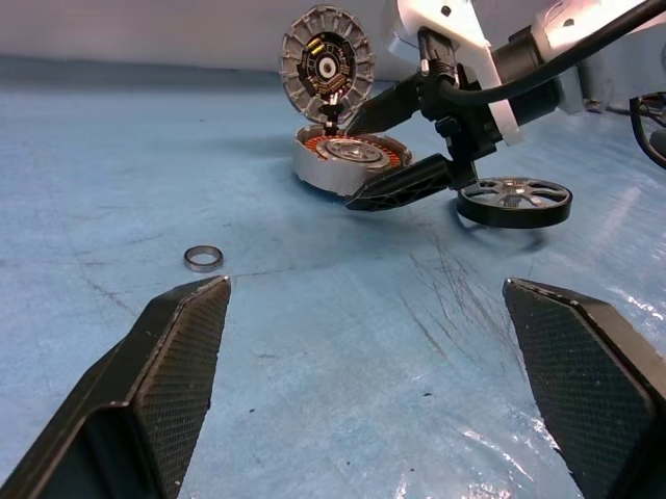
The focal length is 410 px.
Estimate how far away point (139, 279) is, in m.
0.202
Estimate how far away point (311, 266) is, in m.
0.235
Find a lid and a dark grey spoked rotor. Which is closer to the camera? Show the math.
Lid: at (327, 54), depth ≈ 34.2 cm
Dark grey spoked rotor: at (503, 202), depth ≈ 30.4 cm
Comparison: 30.4 < 34.2
Closer: dark grey spoked rotor
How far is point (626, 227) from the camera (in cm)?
36.9
